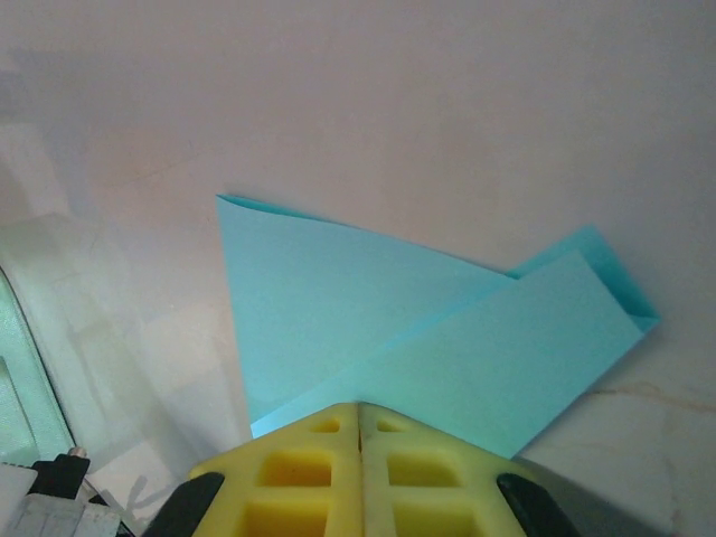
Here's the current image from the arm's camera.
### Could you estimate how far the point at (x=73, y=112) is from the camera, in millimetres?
149 mm or so.

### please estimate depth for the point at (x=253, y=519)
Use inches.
The point at (x=253, y=519) sits about 2.4 in away.

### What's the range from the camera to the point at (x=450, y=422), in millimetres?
77 mm, roughly.

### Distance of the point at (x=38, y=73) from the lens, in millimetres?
Somewhere near 158 mm.

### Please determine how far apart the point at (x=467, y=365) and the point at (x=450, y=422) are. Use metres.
Roughly 0.013 m.

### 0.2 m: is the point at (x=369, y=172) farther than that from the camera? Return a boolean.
False

